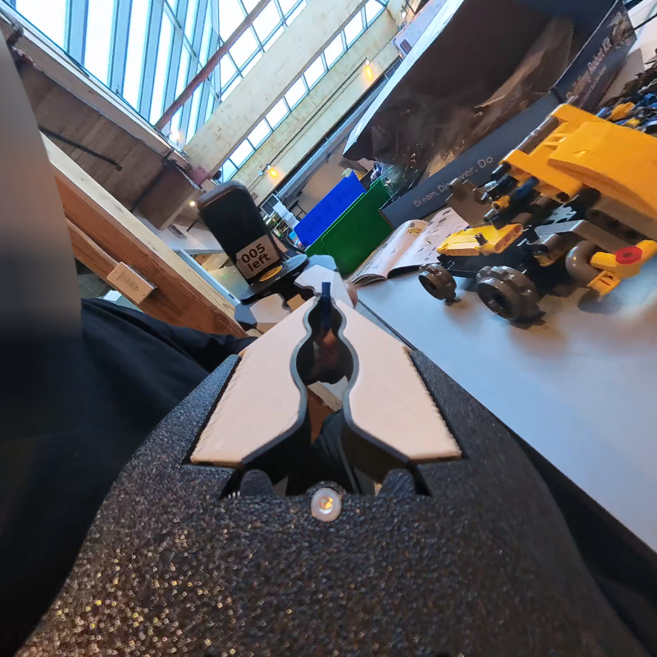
<question>Point (341, 15) nearer to the lens than point (185, 461)? Reply YES or NO.</question>
<answer>NO</answer>
<question>What's the camera depth reading for point (435, 270)?</question>
<answer>roughly 22.8 centimeters</answer>
<question>Is point (567, 569) less than 2 centimeters away from where the picture was taken? Reply YES or NO.</question>
<answer>NO</answer>
<question>Tell me the distance from the viewpoint to point (506, 538).</question>
<answer>roughly 5.0 centimeters</answer>
<question>Is the camera more than 20 centimeters away from point (136, 372)? Reply YES or NO.</question>
<answer>YES</answer>
<question>How far from the camera would you say point (514, 335) is?</question>
<answer>roughly 16.6 centimeters</answer>
